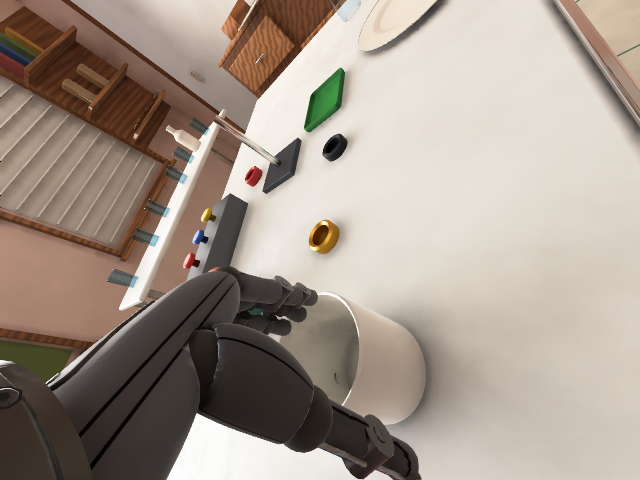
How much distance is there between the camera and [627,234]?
6.52 inches

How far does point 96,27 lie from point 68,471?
3.755 m

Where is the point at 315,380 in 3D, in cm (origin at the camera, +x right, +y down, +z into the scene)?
(-0.4, 12.2, 23.1)

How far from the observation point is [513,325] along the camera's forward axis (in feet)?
0.615

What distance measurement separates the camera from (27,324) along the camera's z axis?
6.200ft

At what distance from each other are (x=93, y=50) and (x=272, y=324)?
3.868 m

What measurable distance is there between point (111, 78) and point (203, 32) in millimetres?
1032

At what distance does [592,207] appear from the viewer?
18.3 centimetres

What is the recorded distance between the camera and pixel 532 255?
0.197 meters

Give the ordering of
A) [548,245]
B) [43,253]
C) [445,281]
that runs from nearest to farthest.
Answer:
[548,245] → [445,281] → [43,253]

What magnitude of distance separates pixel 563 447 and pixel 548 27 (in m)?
0.362

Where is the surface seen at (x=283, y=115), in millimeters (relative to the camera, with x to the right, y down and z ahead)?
(-107, -364, 778)

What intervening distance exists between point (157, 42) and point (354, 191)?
3130 millimetres

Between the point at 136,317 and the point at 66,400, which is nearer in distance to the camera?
the point at 66,400

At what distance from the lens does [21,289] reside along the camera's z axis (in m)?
1.915

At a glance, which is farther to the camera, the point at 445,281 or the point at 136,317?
the point at 445,281

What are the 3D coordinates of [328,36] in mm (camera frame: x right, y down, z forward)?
(25, -600, 785)

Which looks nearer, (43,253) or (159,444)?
(159,444)

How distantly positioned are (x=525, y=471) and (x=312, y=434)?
6.43 inches

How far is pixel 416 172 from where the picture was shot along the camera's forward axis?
0.313 meters

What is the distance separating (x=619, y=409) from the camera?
5.53 inches

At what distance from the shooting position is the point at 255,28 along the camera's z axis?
1721 mm

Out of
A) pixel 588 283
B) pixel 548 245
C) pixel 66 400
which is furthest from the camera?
pixel 548 245
